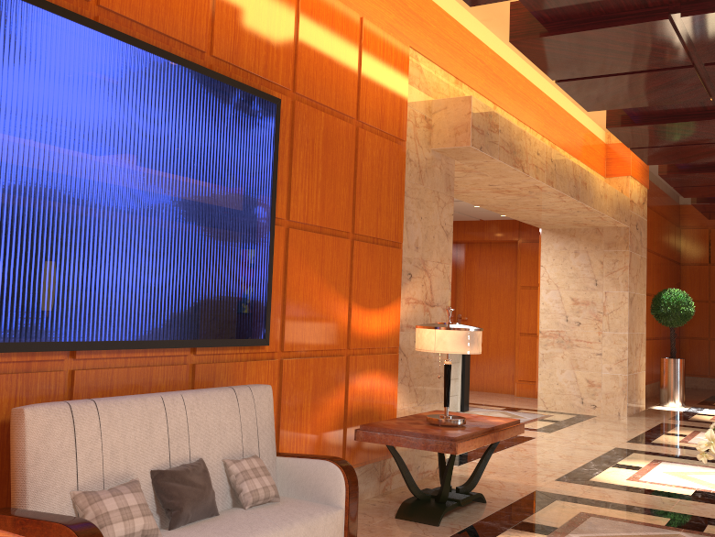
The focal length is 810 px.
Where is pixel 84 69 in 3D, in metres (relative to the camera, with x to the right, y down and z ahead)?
(-1.19, -0.87, 3.48)

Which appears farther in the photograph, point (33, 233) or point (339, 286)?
point (339, 286)

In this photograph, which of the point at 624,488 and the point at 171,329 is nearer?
the point at 171,329

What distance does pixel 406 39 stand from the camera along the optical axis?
252 inches

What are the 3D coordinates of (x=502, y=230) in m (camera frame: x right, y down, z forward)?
(2.53, -0.67, 14.34)

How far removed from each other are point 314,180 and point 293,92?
580 millimetres

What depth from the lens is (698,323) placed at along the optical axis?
58.7 feet

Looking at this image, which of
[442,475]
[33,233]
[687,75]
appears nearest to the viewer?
[33,233]

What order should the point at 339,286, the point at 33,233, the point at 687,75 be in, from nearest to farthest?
1. the point at 33,233
2. the point at 339,286
3. the point at 687,75

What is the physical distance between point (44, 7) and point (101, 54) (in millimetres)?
340

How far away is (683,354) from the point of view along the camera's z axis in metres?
18.0

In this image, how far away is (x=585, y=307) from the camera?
12.2 meters

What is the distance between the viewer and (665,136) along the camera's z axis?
8.51 m

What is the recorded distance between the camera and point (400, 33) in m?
6.30

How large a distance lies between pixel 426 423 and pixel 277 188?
1.96 metres

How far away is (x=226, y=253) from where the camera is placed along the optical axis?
14.3ft

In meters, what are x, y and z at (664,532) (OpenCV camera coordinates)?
(1.99, 1.72, 5.43)

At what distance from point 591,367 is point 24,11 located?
1045 cm

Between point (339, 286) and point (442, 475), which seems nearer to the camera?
point (339, 286)

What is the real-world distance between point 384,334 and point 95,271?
2890 millimetres

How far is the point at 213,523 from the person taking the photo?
11.7ft

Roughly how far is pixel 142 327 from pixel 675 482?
5.26 meters

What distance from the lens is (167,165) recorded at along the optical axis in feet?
12.9
